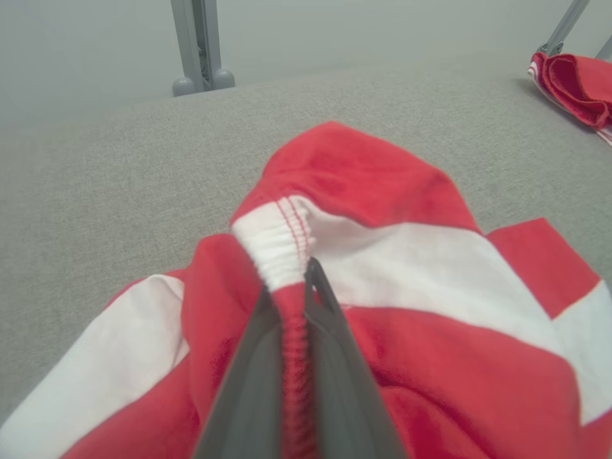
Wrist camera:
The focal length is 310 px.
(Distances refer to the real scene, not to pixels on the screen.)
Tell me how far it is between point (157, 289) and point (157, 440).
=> About 5.4 centimeters
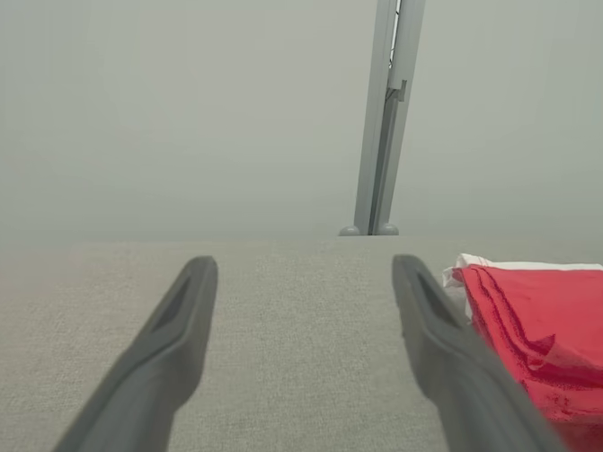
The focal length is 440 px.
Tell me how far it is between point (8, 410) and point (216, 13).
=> About 58.4 centimeters
